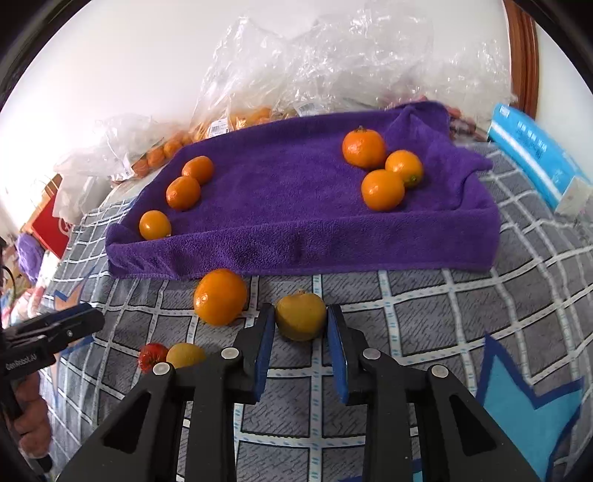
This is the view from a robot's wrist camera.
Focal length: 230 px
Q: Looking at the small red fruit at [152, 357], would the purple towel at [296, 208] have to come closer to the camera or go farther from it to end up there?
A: closer
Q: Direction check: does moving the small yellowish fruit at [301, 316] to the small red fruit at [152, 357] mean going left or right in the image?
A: left
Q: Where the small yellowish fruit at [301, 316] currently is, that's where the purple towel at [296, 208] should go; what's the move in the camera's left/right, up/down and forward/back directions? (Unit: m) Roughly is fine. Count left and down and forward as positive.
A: +0.00, +0.07, -0.08
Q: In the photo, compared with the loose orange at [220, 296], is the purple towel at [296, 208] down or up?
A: up
